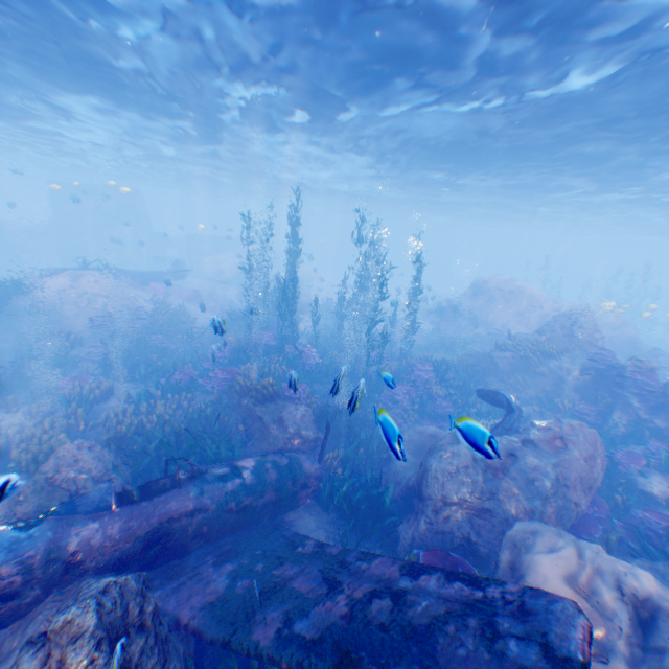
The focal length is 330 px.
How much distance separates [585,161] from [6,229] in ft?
168

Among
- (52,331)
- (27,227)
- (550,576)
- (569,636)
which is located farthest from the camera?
(27,227)

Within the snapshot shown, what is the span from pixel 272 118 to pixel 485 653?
21.3 metres

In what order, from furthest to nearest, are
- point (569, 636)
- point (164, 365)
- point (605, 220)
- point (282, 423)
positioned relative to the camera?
point (605, 220)
point (164, 365)
point (282, 423)
point (569, 636)

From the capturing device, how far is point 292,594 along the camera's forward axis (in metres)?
5.07

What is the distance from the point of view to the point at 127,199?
4062 centimetres

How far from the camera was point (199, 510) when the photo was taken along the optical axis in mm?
6387

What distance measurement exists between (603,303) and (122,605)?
31415 millimetres

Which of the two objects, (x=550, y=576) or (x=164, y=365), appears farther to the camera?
(x=164, y=365)

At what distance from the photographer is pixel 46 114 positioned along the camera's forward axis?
827 inches

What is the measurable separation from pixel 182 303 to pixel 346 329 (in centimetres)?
1236

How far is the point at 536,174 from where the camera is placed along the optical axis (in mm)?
23000

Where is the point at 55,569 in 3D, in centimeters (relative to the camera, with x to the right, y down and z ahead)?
(-405, 341, 486)

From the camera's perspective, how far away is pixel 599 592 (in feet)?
16.2

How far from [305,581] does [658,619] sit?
5.13m

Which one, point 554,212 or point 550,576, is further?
point 554,212

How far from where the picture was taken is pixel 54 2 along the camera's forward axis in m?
10.3

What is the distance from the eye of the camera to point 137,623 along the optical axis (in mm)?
3879

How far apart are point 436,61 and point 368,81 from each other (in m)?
2.81

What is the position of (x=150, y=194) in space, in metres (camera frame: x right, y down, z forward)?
(-33.01, -24.97, 59.84)

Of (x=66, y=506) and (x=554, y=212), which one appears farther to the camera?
(x=554, y=212)

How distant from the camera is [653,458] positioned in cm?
1034

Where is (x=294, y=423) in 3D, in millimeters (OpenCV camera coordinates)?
(-1271, 2822, 10562)
